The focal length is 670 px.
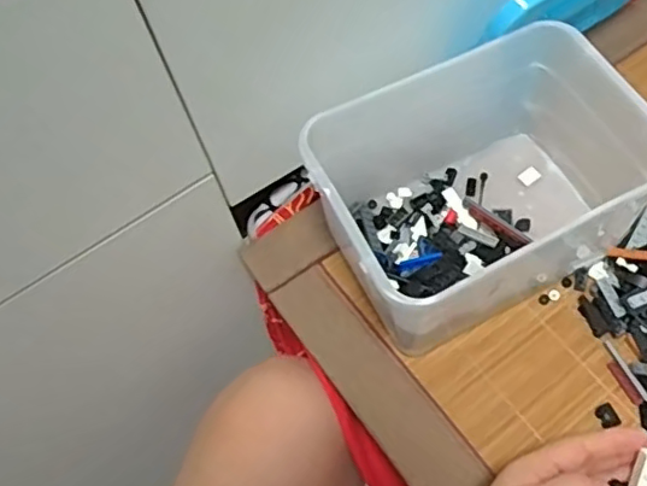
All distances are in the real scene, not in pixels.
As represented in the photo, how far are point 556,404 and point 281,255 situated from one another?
23.1 cm

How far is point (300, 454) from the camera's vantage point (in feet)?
1.56

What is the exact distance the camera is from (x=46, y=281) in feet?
1.47

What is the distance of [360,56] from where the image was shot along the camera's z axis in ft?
1.65

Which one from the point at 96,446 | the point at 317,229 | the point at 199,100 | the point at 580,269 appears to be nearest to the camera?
the point at 199,100

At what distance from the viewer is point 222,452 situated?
48.0 cm

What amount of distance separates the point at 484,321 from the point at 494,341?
0.02 metres

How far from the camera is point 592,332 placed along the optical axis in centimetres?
46.9

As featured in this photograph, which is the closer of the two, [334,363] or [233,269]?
[334,363]

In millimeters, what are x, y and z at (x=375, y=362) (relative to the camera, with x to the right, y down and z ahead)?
(38, 85, 480)

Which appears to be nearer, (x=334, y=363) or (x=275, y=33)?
(x=275, y=33)

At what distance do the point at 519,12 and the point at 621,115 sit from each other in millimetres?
101

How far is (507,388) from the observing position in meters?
0.46

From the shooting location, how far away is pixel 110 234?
0.45 metres

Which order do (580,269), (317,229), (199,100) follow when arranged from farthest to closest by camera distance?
(317,229)
(580,269)
(199,100)

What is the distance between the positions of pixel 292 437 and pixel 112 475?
228 mm

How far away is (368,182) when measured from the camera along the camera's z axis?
0.53 metres

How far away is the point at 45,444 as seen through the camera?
1.845 ft

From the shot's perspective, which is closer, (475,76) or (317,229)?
(475,76)

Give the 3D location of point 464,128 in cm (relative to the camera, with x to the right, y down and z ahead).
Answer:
(11.5, -9.3, 53.3)

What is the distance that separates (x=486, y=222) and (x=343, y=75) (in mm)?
158

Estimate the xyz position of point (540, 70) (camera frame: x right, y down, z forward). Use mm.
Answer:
(168, -133, 500)

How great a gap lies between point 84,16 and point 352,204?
25.6cm
